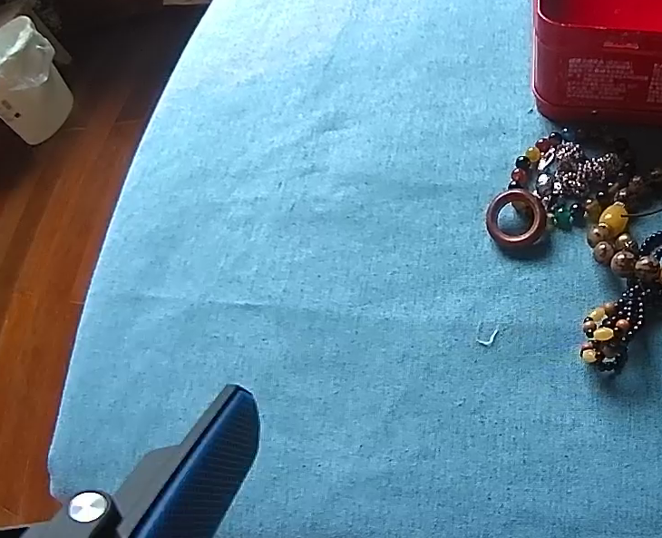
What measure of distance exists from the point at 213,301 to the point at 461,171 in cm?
14.9

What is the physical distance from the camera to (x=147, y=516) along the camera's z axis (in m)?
0.080

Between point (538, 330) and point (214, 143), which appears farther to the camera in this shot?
point (214, 143)

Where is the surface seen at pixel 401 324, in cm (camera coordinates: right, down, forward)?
(3.2, 2.6, 25.7)

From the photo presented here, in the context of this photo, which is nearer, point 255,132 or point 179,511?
point 179,511

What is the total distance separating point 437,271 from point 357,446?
3.60 inches

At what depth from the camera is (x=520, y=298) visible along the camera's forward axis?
244 millimetres

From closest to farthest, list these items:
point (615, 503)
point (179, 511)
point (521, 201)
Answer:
point (179, 511), point (615, 503), point (521, 201)

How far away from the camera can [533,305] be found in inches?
9.45

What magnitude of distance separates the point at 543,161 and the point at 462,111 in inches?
2.49

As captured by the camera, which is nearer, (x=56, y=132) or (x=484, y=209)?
(x=484, y=209)

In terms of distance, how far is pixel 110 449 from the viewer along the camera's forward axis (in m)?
0.276

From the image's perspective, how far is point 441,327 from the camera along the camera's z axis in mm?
250

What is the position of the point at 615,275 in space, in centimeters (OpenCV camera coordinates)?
(13.1, 0.4, 23.4)

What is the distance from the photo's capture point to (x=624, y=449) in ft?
0.651

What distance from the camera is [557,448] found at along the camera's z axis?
20.9 cm

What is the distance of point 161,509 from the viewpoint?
0.269 feet

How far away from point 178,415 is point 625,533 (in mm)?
214

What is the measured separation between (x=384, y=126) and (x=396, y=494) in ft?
0.658

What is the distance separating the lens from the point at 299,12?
39.4cm

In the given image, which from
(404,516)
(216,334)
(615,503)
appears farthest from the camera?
(216,334)

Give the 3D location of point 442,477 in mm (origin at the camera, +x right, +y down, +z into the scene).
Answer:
(43, 88, 219)

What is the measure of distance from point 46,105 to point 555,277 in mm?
1399
